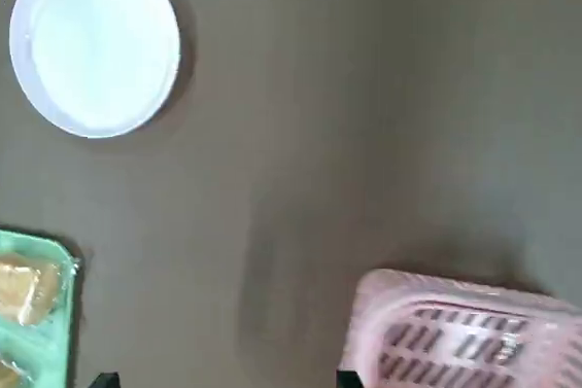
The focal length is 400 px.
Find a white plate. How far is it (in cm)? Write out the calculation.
Location: (95, 53)
Edges: (12, 63), (178, 63)
Span in pixels = 178 − 12 = 166 px
Real span ≈ 18.3 cm
Distance from the camera = focal length × real span / span in pixels = 400 × 18.3 / 166 = 44.1 cm
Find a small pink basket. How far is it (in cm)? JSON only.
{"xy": [461, 359], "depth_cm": 46.0}
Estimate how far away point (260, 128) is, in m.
0.430
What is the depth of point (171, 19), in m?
0.399
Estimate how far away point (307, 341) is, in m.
0.471
